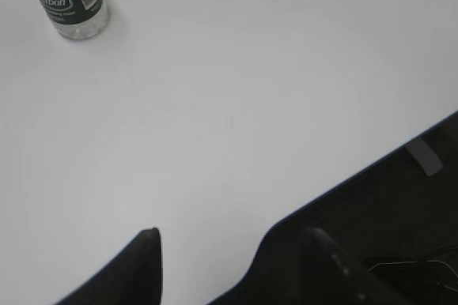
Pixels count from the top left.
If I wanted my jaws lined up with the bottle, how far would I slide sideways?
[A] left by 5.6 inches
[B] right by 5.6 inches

[A] left by 5.6 inches

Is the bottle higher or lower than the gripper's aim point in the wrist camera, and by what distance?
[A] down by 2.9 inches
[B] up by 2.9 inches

[B] up by 2.9 inches

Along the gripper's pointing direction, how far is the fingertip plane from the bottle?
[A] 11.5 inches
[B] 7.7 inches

[A] 11.5 inches

